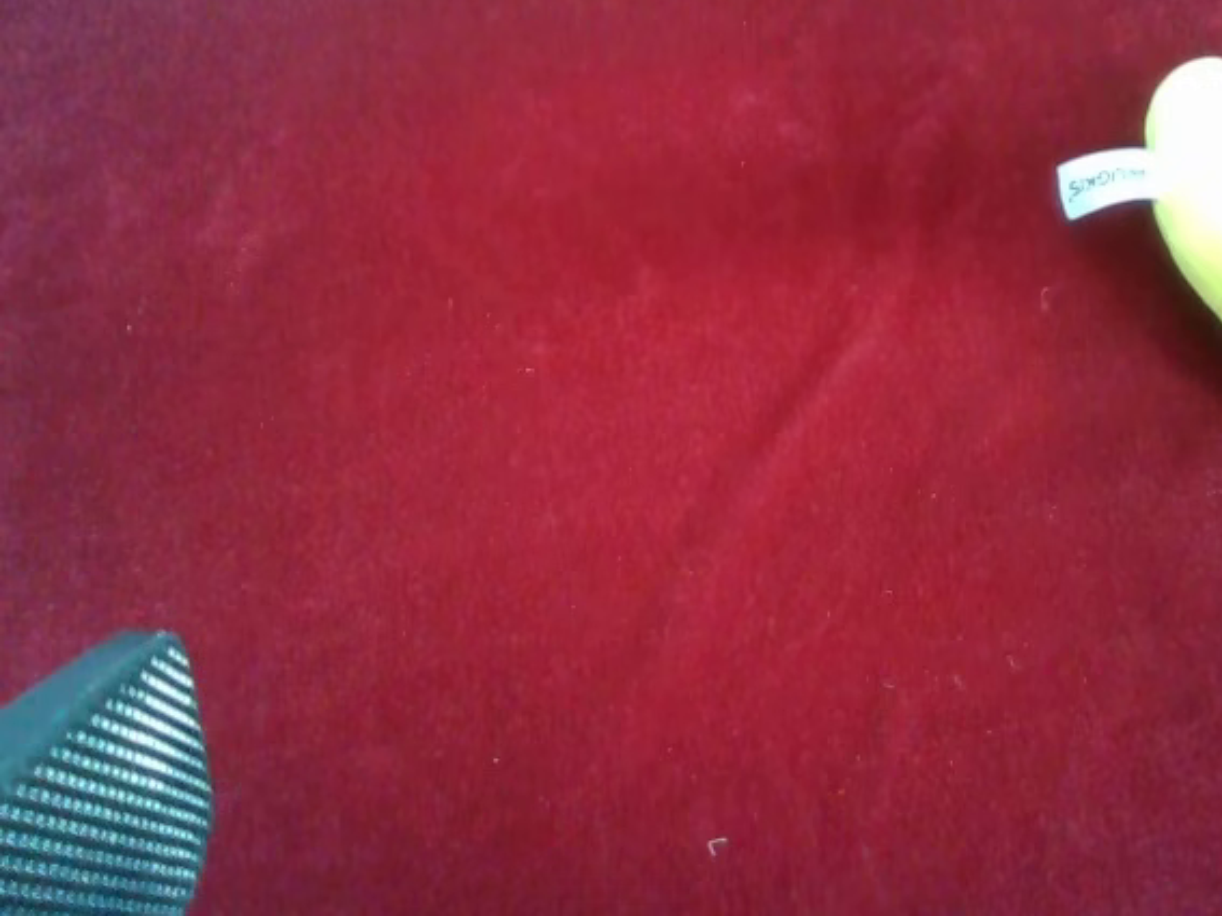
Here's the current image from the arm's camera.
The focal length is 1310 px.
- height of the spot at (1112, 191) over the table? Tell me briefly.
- It's 0.8in up.
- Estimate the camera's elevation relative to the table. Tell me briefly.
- It's 14.2in up.
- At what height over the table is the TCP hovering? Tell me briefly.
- The drop is 9.7in.
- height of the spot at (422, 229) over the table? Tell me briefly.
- Its height is 0.0in.
